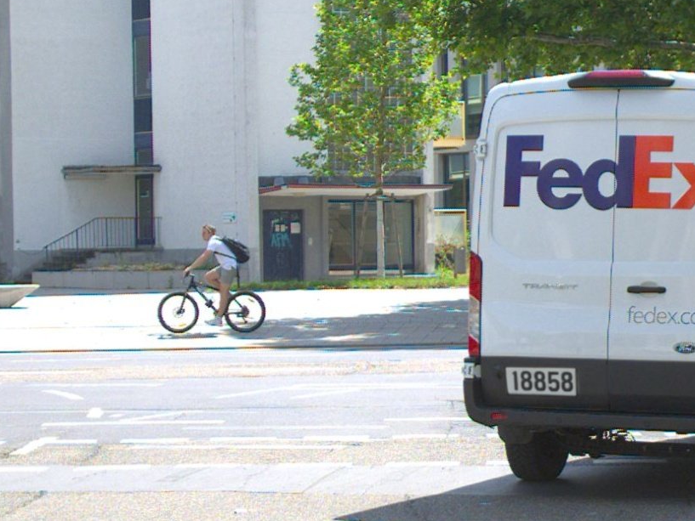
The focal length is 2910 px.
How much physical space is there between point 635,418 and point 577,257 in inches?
39.5

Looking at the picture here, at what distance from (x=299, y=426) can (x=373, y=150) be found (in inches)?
1677

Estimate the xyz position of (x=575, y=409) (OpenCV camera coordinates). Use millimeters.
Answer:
(1329, 861, 16954)

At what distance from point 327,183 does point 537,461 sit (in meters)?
59.3

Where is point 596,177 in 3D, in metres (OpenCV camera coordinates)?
(1.46, -0.48, 17.05)

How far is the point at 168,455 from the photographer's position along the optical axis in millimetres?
20658

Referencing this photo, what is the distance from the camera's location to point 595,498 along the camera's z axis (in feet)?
57.0

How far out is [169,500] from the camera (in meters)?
17.5

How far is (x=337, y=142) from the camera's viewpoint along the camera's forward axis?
79.4 metres

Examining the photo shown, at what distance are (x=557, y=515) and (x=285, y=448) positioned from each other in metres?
4.83

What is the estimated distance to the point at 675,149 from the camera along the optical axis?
16826mm

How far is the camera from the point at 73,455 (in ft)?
68.7

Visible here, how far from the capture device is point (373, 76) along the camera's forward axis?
65847mm

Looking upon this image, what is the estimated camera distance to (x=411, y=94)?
65.6 m

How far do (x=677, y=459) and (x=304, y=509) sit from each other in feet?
7.99

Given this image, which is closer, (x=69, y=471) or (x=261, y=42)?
(x=69, y=471)

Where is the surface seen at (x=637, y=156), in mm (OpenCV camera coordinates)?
(1683, -596, 16877)

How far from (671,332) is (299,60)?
62.4 m

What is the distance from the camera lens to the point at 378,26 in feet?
212
